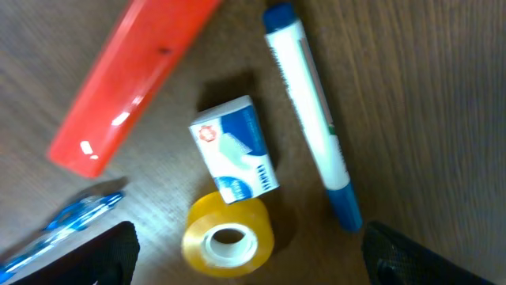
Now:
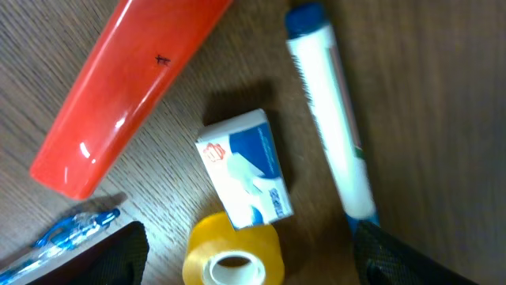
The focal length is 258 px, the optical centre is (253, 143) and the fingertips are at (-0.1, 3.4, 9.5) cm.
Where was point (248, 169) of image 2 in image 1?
[238, 147]
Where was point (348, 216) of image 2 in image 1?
[327, 190]
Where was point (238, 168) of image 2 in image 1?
[228, 146]
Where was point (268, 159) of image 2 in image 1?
[255, 137]
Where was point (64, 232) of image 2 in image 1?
[73, 215]
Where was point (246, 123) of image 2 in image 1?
[234, 107]
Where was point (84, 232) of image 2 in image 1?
[93, 213]
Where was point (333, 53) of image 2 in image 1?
[303, 45]
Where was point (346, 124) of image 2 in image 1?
[319, 106]
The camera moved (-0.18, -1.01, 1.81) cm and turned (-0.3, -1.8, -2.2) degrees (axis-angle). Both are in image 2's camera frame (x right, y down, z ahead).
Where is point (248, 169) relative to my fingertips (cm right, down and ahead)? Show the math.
Match in image 1: (238, 147)
Lens distortion: small
Without the rotation = (238, 147) rotated by (0.3, 1.8, 2.2) degrees = (246, 145)
Shift in y = 145 - 169 = -24 px
Pixels from centre = 145 - 143 = 2 px
Depth = (focal length · move down - pixels from centre · move ahead) / shift = (258 · (-1.01) - 2 · 1.81) / (-24) = (-260.58 - 3.62) / (-24) = -264.2 / (-24) = 11.0 cm
Right of the camera = (x - centre x) · depth / focal length = (248 - 253) · 11.0 / 258 = -0.2 cm
Down from the camera = (y - centre y) · depth / focal length = (169 - 143) · 11.0 / 258 = 1.1 cm
From the fingertips = (right, down, depth) - fingertips = (-0.2, 1.1, 11.0) - (-0.1, 3.4, 9.5) = (-0.1, -2.3, 1.5) cm
If I closed now, would that point be between the fingertips? no
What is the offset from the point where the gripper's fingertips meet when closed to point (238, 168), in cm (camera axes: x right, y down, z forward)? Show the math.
Match in image 1: (228, 146)
Lens distortion: small
Without the rotation = (228, 146) rotated by (0.3, 1.8, 2.2) degrees = (236, 144)
Shift in y = 144 - 168 = -24 px
Pixels from centre = 144 - 143 = 1 px
Depth = (focal length · move down - pixels from centre · move ahead) / shift = (258 · (-1.01) - 1 · 1.81) / (-24) = (-260.58 - 1.81) / (-24) = -262.39 / (-24) = 10.9 cm
Right of the camera = (x - centre x) · depth / focal length = (238 - 253) · 10.9 / 258 = -0.6 cm
Down from the camera = (y - centre y) · depth / focal length = (168 - 143) · 10.9 / 258 = 1.1 cm
From the fingertips = (right, down, depth) - fingertips = (-0.6, 1.1, 10.9) - (-0.1, 3.4, 9.5) = (-0.5, -2.3, 1.4) cm
If I closed now, would that point be between the fingertips? no
